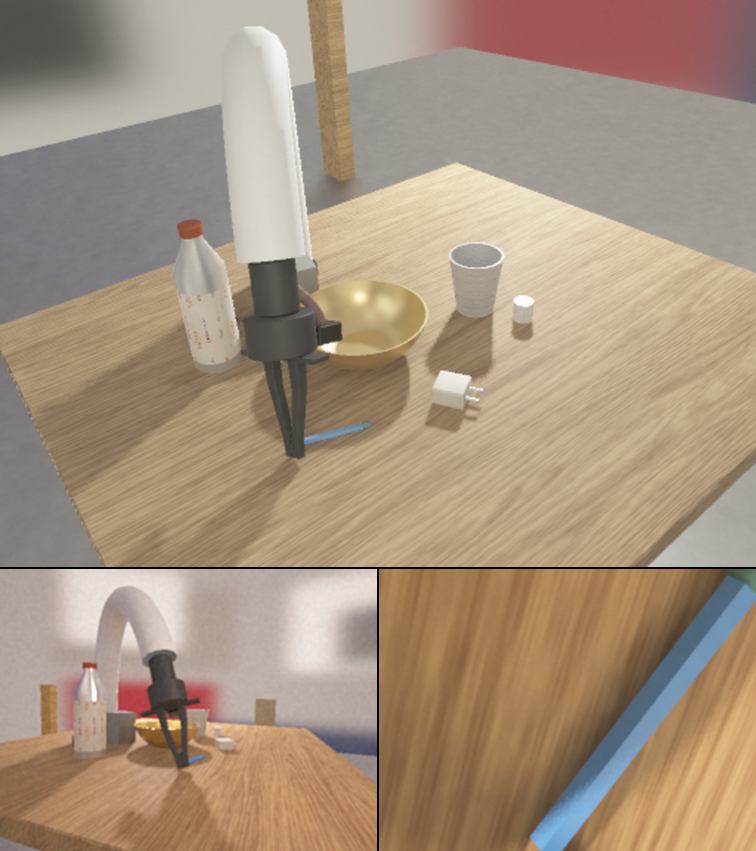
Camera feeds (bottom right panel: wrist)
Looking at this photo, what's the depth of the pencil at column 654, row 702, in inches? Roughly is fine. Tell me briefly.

It's about 4in away.

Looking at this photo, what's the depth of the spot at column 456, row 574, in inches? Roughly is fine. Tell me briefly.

It's about 4in away.

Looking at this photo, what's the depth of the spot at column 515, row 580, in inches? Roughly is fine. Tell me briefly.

It's about 4in away.

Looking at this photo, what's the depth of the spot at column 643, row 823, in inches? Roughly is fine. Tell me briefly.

It's about 5in away.

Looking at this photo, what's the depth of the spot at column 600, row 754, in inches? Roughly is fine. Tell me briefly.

It's about 4in away.

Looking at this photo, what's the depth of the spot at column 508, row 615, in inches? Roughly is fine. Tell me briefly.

It's about 4in away.

